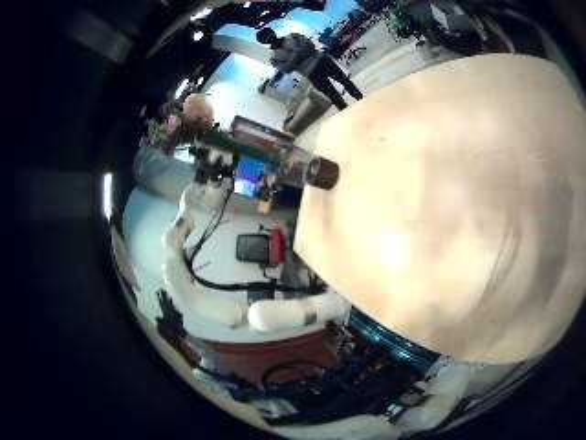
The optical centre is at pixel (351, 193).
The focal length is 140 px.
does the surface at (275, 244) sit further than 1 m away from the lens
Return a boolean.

true

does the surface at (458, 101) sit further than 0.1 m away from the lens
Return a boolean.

true

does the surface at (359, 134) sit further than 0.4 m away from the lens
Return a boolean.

true

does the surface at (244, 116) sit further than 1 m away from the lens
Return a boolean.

true

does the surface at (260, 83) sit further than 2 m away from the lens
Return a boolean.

true

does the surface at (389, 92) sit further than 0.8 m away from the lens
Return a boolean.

false

